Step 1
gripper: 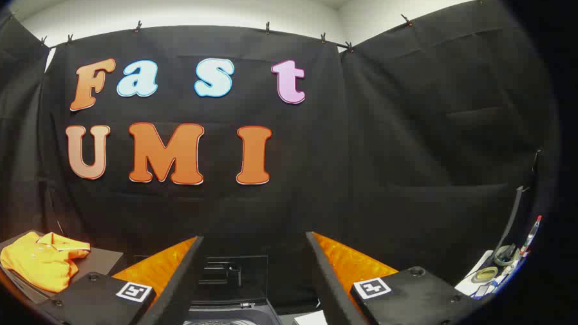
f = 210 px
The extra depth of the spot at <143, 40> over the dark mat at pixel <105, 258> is 41.8cm.
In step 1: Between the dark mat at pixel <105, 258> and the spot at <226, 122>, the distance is 87.2cm.
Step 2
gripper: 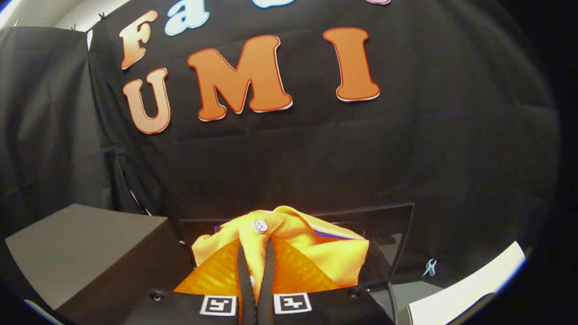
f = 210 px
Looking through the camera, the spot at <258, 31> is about 65.2cm away.
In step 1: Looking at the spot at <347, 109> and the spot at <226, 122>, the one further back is the spot at <347, 109>.
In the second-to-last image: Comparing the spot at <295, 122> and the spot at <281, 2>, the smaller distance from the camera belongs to the spot at <295, 122>.
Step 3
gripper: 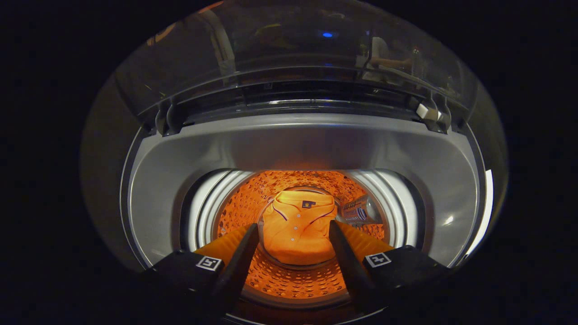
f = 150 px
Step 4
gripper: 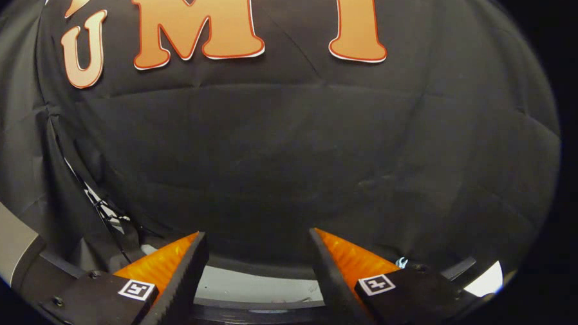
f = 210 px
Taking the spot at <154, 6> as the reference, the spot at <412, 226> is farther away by 47.7cm.
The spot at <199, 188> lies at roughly 69.1cm from the camera.
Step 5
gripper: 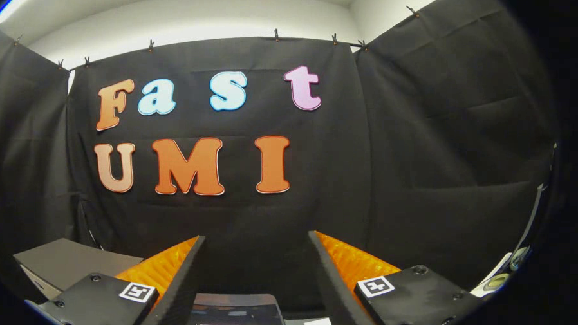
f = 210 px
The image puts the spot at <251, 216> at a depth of 103.6cm.
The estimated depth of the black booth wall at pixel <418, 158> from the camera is 90.6cm.
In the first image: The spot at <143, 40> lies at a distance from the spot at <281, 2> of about 127.9cm.
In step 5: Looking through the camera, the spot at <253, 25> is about 122.9cm away.
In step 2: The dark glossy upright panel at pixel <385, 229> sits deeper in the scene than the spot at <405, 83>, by 22.0cm.
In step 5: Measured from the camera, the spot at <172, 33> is 103.1cm away.
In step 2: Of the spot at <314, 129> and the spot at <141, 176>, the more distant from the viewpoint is the spot at <141, 176>.
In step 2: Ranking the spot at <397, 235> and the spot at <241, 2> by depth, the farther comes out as the spot at <397, 235>.
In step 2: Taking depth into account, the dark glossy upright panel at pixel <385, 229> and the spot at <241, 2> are 136.1cm apart.
